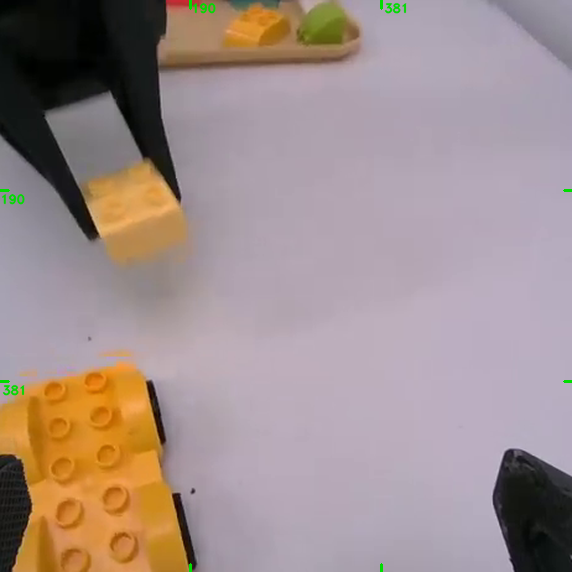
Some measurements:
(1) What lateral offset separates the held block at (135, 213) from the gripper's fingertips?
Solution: left 47 millimetres
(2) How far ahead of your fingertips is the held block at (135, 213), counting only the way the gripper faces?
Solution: roughly 111 millimetres
